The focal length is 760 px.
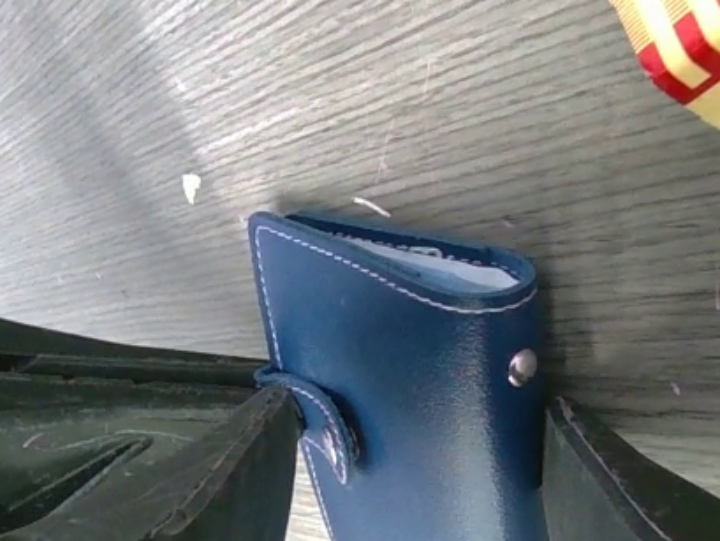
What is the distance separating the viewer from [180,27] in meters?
0.180

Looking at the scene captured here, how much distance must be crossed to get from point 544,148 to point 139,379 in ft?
0.370

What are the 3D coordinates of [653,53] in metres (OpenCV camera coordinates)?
(0.032, -0.023, 0.081)

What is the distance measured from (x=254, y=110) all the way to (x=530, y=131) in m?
0.071

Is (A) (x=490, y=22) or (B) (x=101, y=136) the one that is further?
(B) (x=101, y=136)

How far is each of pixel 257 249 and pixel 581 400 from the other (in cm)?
7.7

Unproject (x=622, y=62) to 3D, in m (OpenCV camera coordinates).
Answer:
(0.038, -0.030, 0.110)

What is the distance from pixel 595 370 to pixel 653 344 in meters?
0.014

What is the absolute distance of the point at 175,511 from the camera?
0.085 m

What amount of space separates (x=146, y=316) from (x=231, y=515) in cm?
17.0

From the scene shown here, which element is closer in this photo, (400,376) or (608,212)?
(608,212)

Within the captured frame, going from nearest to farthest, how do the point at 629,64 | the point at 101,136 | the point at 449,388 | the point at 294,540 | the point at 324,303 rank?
the point at 629,64, the point at 449,388, the point at 324,303, the point at 101,136, the point at 294,540

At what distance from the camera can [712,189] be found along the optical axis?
4.23 inches

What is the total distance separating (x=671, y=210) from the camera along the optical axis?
0.371 ft

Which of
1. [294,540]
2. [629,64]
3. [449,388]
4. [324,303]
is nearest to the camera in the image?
[629,64]

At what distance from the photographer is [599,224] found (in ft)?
0.404

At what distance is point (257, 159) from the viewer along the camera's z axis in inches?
7.10

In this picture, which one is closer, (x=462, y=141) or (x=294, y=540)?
(x=462, y=141)

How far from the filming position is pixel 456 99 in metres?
0.133

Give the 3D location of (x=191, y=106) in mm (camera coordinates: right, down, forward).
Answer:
(-40, -39, 190)

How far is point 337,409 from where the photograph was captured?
16.9 centimetres

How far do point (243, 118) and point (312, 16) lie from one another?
36 millimetres

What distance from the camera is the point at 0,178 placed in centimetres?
29.3
